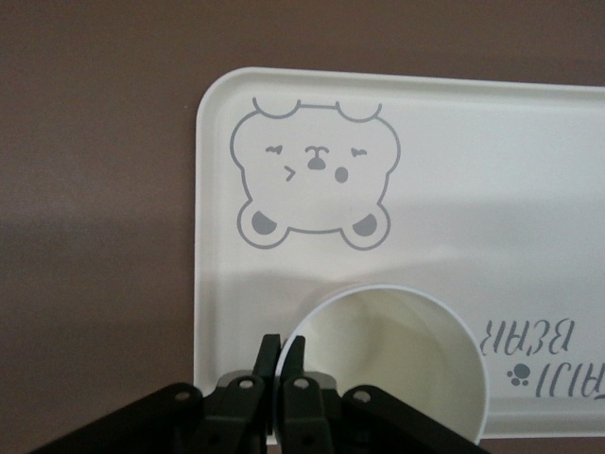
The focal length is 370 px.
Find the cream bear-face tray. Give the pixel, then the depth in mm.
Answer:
[529,189], 236 mm

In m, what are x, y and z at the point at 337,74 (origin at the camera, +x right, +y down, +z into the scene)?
(0.018, -0.092, 0.213)

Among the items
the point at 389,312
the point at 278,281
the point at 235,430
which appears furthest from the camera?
the point at 278,281

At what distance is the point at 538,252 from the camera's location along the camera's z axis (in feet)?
0.783

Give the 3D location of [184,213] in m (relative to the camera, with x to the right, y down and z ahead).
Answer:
(-0.073, -0.011, 0.222)

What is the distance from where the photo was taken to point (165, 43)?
0.217 meters

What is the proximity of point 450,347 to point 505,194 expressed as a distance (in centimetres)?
11.7

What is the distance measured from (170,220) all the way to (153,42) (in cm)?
10.7

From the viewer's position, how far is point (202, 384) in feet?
0.717

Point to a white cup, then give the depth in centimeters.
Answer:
[397, 359], 20.2 centimeters

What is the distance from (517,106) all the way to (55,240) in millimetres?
298

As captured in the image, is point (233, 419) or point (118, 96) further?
point (118, 96)

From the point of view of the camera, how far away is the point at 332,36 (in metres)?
0.224

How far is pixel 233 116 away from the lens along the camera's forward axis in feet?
0.717

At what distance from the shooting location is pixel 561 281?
0.790 ft

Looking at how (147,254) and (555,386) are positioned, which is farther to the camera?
(555,386)

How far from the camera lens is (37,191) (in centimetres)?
21.5

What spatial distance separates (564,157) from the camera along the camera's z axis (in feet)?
0.778
